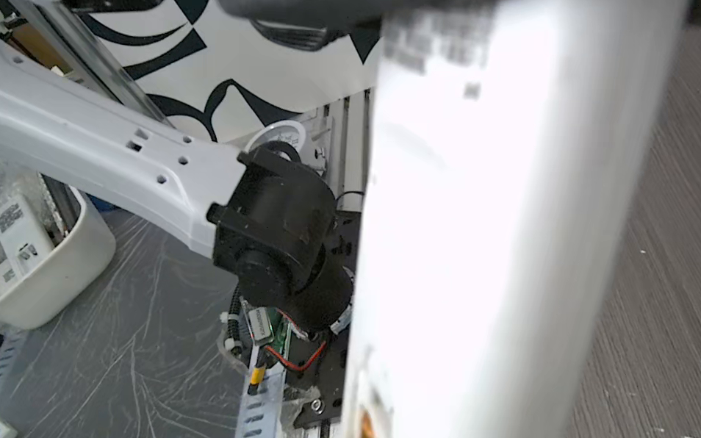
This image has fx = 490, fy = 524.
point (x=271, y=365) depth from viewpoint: 17 inches
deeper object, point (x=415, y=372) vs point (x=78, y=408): point (x=78, y=408)
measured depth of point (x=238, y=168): 14 inches
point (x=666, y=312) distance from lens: 12 inches
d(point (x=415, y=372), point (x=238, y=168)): 12 inches
